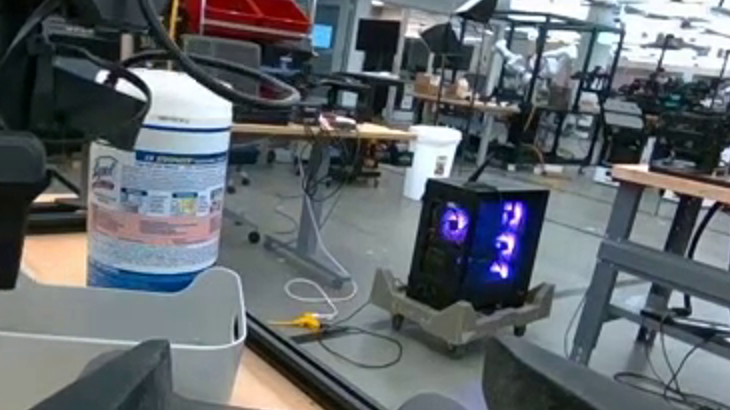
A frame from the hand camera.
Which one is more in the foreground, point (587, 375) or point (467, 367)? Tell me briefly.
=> point (587, 375)
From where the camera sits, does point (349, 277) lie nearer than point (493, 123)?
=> Yes
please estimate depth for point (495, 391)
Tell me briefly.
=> Depth: 0.10 metres.
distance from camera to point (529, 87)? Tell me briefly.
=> Around 5.41 metres.
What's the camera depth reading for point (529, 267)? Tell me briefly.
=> Its depth is about 3.09 metres.
